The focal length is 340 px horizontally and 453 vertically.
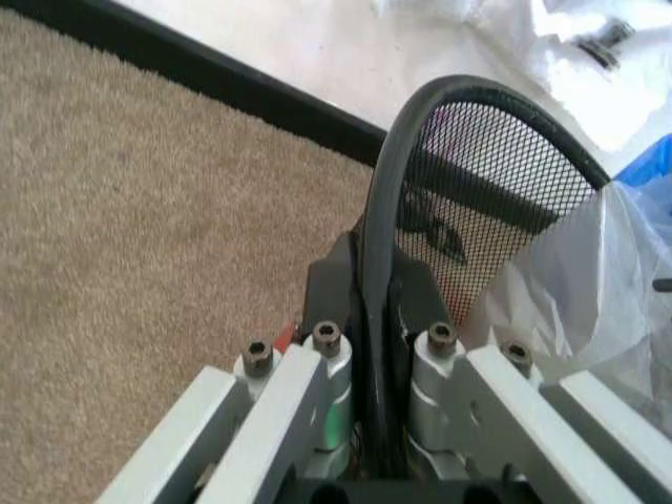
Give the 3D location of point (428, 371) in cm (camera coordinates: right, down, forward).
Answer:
(2.4, 2.2, 8.5)

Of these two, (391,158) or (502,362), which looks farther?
(391,158)

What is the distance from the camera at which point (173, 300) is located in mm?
306

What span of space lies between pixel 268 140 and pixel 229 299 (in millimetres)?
148

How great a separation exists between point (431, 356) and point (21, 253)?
33.0 centimetres

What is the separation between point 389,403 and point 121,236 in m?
0.293

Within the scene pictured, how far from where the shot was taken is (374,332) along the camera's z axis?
104mm

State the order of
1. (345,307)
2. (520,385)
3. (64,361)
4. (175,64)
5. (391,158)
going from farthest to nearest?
(175,64), (64,361), (391,158), (345,307), (520,385)

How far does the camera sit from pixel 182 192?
1.102ft

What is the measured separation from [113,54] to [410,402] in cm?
36.5

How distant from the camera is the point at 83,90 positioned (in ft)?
1.058

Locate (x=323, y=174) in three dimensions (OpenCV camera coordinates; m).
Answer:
(-0.012, -0.070, 0.405)

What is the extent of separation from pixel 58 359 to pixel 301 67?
279 mm

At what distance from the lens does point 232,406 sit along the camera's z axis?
0.253 ft

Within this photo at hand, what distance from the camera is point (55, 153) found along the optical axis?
0.298m

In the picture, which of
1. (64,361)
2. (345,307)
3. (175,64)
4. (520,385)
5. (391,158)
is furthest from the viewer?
(175,64)

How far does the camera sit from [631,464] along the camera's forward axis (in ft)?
0.201

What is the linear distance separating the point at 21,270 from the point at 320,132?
0.283 m

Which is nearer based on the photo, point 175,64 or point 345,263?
point 345,263

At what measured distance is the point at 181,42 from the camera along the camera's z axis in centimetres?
31.4

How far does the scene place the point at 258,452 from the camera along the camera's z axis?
60 mm

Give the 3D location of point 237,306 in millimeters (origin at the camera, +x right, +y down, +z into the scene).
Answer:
(-93, 38, 330)

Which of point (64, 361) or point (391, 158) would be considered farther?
point (64, 361)
